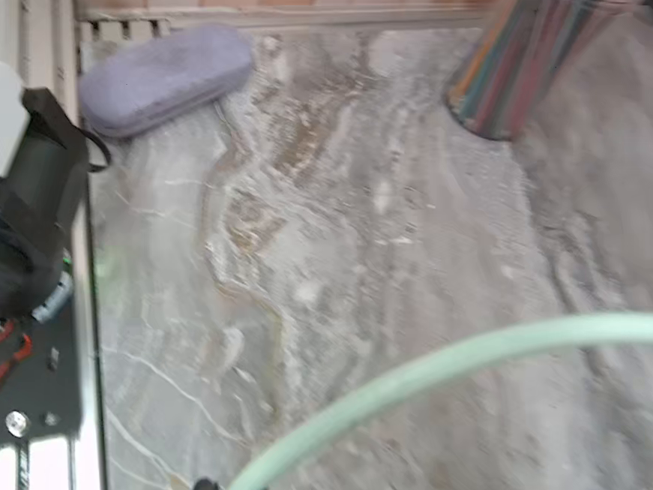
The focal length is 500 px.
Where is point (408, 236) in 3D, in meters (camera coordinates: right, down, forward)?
(0.062, -0.007, 0.434)

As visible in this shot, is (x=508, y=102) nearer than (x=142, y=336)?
No

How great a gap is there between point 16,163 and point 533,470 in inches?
14.39

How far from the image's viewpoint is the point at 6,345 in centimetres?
29.1

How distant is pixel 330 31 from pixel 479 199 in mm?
218

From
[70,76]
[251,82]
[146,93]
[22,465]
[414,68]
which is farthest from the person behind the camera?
[414,68]

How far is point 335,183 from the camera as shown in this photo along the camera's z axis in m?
0.436

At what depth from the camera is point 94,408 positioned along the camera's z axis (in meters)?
0.300

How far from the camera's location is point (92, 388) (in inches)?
12.00

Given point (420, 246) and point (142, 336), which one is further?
point (420, 246)

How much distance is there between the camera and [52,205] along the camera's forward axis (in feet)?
0.686

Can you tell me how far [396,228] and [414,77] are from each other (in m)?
0.174

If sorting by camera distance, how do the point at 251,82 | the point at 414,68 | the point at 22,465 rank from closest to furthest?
the point at 22,465 < the point at 251,82 < the point at 414,68

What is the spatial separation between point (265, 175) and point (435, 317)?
0.552 feet

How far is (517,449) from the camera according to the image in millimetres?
381

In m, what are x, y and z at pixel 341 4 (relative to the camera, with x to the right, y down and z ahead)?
(0.014, -0.276, 0.615)

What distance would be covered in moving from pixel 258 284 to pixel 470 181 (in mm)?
222

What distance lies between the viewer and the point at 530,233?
473 mm

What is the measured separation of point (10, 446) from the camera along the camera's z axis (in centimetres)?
27.4

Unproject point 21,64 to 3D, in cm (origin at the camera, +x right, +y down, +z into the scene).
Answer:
(-26.9, -15.0, 39.5)

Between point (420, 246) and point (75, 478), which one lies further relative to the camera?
point (420, 246)

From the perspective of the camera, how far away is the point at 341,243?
1.349ft

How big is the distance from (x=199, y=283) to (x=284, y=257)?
6.9cm
